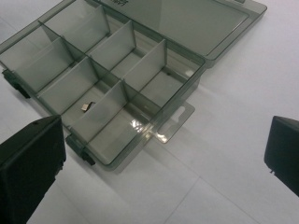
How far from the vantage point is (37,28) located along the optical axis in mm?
242

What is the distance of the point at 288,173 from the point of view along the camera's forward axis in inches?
3.22

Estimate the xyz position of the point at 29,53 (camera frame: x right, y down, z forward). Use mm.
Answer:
(-151, -73, 250)

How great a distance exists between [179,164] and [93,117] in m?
0.09

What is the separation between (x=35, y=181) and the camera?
0.07 meters

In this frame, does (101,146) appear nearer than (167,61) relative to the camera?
Yes

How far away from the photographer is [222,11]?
0.900ft

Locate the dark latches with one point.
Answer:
(81, 149)

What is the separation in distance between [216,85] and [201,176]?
3.96 inches

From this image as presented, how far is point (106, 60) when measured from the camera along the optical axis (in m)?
0.23

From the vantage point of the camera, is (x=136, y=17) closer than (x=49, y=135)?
No

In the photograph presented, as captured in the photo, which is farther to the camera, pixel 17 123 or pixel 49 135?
pixel 17 123

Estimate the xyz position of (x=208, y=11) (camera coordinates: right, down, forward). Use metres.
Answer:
(0.079, -0.137, 0.277)

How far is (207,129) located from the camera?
20.3 centimetres

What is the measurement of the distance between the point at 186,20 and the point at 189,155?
183mm

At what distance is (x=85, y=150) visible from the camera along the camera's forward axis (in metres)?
0.17

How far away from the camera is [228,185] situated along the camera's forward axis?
0.584ft

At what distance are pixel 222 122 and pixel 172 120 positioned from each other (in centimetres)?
6.2
